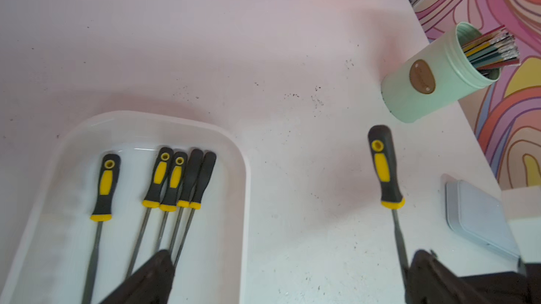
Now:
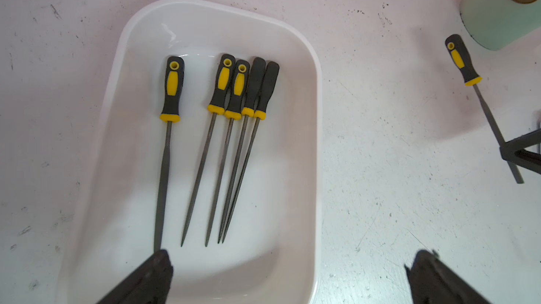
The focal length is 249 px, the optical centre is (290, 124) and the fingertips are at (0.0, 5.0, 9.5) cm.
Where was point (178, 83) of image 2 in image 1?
[112, 182]
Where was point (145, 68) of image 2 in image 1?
[78, 165]
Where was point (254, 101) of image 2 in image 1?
[190, 192]
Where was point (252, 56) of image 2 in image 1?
[190, 147]
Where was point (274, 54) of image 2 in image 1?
[211, 147]
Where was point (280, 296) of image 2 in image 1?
out of view
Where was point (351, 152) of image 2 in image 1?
[283, 230]
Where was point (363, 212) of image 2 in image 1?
[293, 289]
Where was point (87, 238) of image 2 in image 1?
out of view
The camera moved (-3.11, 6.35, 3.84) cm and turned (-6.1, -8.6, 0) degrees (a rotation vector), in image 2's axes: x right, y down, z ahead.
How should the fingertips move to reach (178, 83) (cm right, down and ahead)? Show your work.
Match in image 1: (112, 182)
Lens distortion: small, but non-square pixels can throw off triangulation
Estimated depth ~ 24.1 cm
Right of the camera ~ -10.9 cm
Down from the camera ~ -3.7 cm
From the fingertips = (right, down, depth) - fingertips = (-10.9, -3.7, 24.1) - (0.0, 5.0, 9.5) = (-10.9, -8.7, 14.6) cm
Between the fingers? no
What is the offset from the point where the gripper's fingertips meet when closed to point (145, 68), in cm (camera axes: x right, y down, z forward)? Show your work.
Match in image 1: (78, 165)
Lens distortion: small
With the camera's turn undone = (78, 165) rotated by (6.1, 8.6, 0) degrees = (137, 135)
Parallax in y = 135 - 68 = 67 px
Pixels from centre = 135 - 124 = 11 px
Depth = (focal length * move down - pixels from centre * move ahead) / parallax = (249 * 6.35 - 11 * 3.84) / 67 = (1581.15 - 42.24) / 67 = 1538.91 / 67 = 23.0 cm
Right of the camera ~ -13.4 cm
Down from the camera ~ -4.9 cm
From the fingertips = (right, down, depth) - fingertips = (-13.4, -4.9, 23.0) - (0.0, 5.0, 9.5) = (-13.4, -9.9, 13.5) cm
Between the fingers? no
